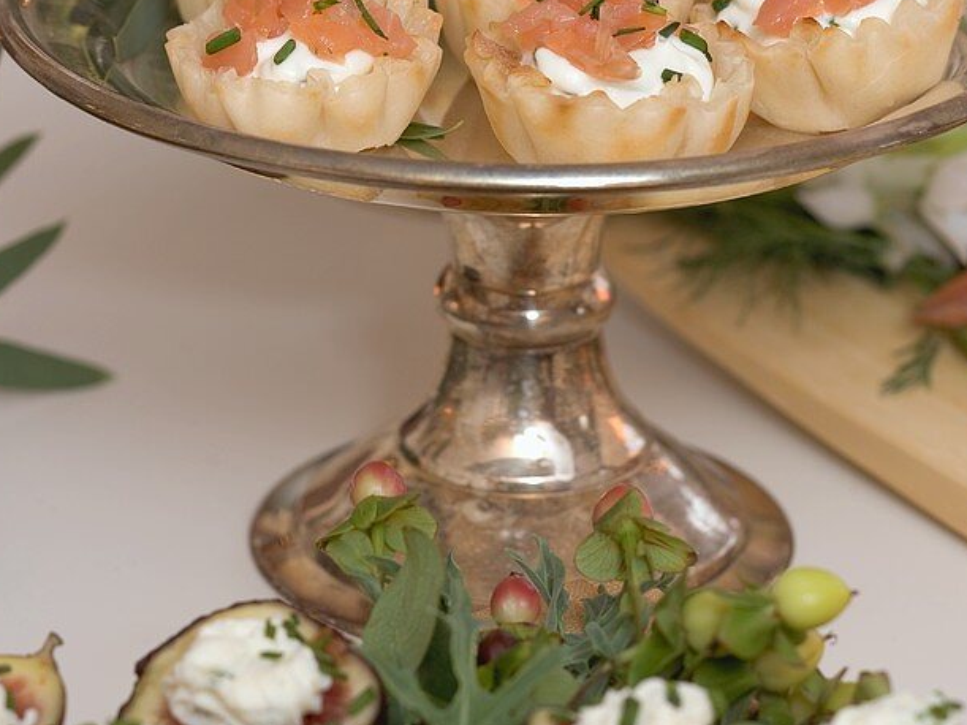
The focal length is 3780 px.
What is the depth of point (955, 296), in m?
0.794
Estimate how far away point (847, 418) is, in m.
0.763
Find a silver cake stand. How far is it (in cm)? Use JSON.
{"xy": [523, 254], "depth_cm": 71.0}
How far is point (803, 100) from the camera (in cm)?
67.3
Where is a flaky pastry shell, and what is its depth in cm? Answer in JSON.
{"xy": [611, 124], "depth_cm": 64.6}
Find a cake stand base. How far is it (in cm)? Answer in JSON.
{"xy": [519, 436], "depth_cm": 72.6}
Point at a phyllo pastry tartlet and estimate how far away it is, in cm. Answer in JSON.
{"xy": [608, 79], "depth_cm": 65.9}
